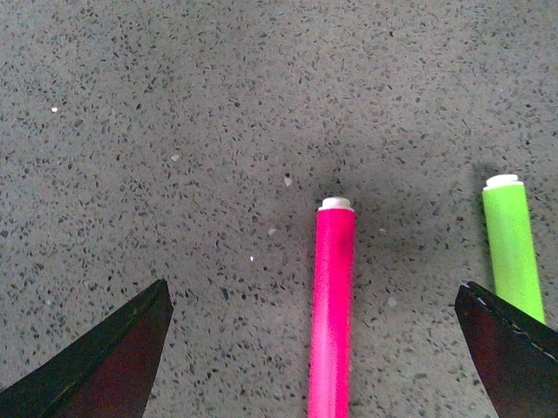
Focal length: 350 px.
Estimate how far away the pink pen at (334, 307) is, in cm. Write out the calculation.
Actual size ≈ 1.4 cm
Opposite edges: (313, 307), (349, 308)
Size in pixels = sqrt((349 - 313)^2 + (308 - 307)^2) = 36 px
Distance = focal length * actual size / size in pixels = 350 * 1.4 / 36 = 13.6 cm
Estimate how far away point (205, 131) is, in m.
0.159
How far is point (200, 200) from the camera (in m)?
0.153
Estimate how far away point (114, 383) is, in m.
0.073
